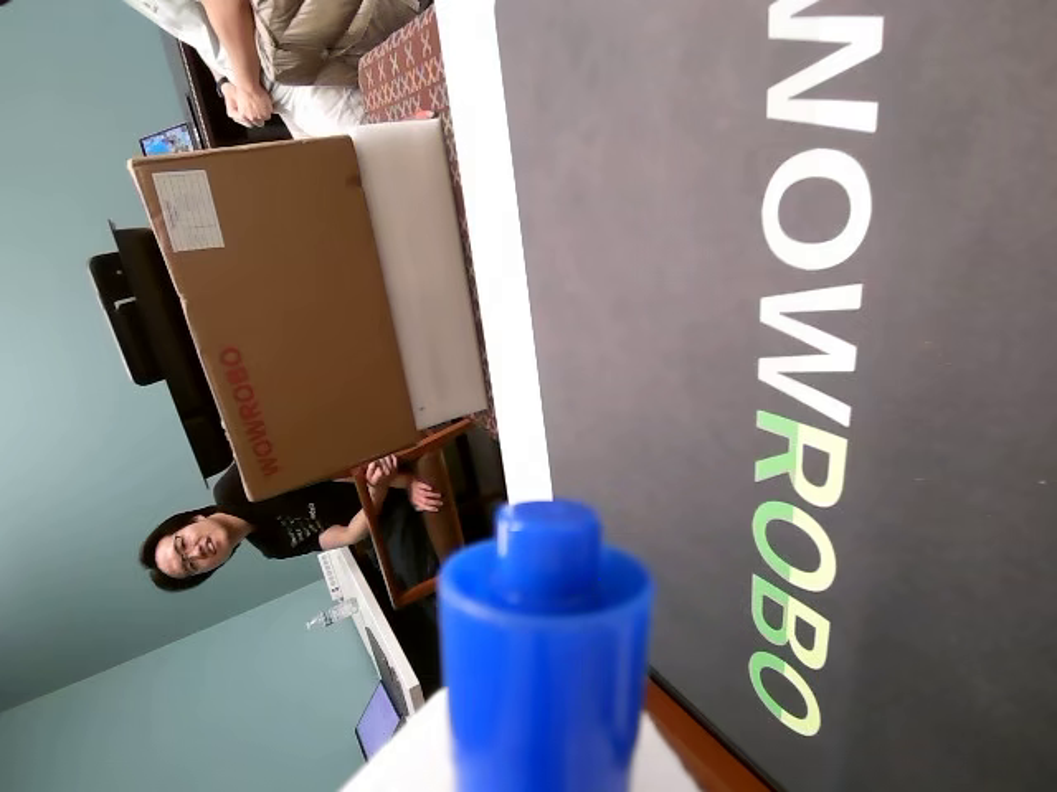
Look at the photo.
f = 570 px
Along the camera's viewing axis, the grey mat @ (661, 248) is 25.6 centimetres out.
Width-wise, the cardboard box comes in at 22.0 centimetres.
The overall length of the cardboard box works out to 39.1 centimetres.
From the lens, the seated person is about 192.2 centimetres away.
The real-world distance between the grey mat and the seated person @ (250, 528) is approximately 199.5 centimetres.
